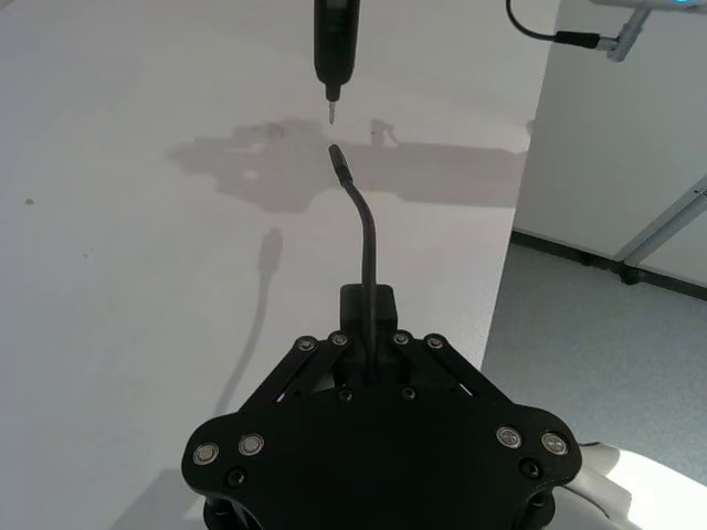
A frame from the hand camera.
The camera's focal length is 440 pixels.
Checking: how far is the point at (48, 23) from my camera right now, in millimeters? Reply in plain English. Along the camera's viewing axis, the point at (48, 23) is 493 mm out.
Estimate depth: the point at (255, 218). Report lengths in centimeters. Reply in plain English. The point at (255, 218) appears at a camera distance of 38.6 cm.
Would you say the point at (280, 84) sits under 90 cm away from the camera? yes
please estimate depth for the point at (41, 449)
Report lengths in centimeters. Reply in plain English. The z-distance from the camera to the point at (41, 449) is 28.9 cm.
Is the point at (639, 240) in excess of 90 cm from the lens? yes
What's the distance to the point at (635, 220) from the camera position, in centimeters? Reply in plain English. The distance between the lens and the point at (635, 220) is 109.9 cm.
